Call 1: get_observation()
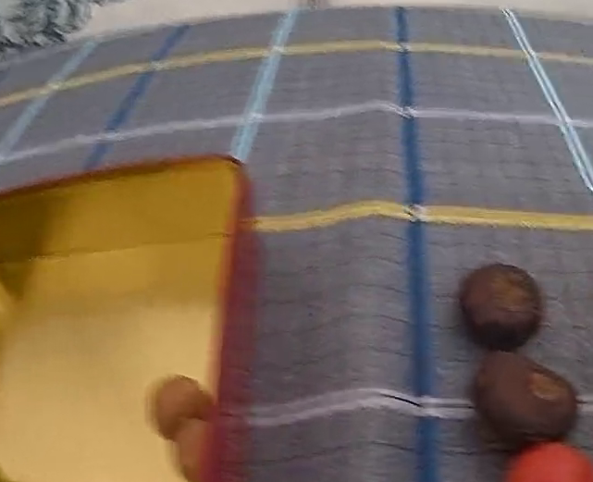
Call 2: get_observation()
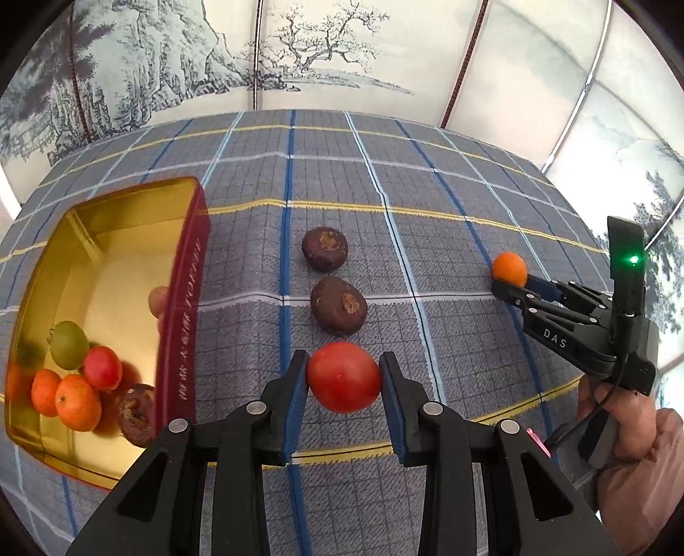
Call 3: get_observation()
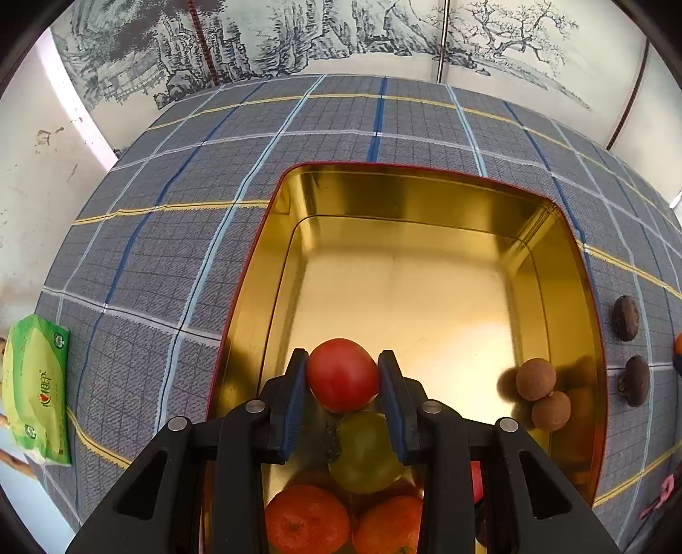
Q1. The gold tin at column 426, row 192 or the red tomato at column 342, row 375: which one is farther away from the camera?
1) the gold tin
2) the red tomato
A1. 1

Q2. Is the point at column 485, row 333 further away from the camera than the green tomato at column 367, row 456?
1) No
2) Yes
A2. 2

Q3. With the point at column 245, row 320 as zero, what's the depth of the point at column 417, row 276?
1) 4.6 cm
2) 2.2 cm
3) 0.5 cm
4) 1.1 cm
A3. 1

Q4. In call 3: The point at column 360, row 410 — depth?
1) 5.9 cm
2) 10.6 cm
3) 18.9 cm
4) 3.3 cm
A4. 2

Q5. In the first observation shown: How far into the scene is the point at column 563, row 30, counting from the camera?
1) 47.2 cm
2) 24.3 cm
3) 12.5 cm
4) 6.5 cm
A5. 1

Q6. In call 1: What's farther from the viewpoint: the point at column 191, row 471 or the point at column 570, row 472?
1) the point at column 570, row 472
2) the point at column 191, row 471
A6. 2

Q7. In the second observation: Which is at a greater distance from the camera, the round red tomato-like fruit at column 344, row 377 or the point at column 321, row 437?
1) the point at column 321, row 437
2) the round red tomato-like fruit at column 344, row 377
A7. 1

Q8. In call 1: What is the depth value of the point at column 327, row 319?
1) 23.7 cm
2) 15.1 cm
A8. 1

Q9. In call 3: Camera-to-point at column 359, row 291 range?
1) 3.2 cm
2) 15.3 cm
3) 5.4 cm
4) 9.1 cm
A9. 2

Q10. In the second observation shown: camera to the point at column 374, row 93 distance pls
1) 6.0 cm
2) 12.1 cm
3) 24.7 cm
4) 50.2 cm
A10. 4

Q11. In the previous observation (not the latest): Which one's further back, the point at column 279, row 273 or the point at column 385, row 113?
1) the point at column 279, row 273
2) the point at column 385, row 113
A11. 2

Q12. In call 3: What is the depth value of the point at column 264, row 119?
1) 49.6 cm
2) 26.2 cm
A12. 2

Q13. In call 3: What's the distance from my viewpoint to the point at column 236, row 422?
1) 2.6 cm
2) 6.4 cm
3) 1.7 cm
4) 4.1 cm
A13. 2

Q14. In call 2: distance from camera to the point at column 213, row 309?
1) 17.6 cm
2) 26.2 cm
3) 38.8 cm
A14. 1

